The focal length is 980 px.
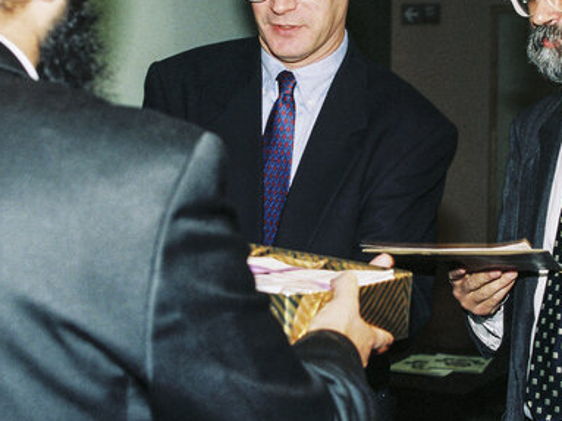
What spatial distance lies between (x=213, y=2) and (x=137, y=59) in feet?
1.62

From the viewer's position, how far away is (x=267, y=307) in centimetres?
102

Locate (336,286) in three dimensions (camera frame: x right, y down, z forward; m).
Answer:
(0.07, 0.10, 1.27)

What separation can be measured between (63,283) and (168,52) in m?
2.29

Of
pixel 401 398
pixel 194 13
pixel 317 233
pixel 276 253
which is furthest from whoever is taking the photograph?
pixel 401 398

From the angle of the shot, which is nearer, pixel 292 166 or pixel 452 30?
pixel 292 166

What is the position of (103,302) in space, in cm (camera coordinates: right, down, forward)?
(-16, 8, 91)

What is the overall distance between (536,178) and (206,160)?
1.40 meters

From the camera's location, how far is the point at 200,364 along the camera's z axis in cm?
93

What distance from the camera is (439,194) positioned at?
7.23 feet

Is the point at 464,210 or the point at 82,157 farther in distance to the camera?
the point at 464,210

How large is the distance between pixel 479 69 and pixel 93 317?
27.8ft

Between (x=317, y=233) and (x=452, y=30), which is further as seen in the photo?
(x=452, y=30)

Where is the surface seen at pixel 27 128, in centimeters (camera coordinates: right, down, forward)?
(-24, -8, 91)

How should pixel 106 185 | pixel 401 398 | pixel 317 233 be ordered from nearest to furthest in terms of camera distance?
pixel 106 185
pixel 317 233
pixel 401 398

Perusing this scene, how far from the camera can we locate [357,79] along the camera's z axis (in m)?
2.21

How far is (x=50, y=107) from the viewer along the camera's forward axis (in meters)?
0.93

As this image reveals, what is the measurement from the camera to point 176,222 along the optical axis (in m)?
0.92

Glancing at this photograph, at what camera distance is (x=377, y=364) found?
202 centimetres

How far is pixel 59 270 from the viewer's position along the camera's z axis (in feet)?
2.96

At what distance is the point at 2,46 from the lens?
0.99 metres

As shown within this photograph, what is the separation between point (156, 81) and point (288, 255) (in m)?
1.02

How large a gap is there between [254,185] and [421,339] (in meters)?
6.21
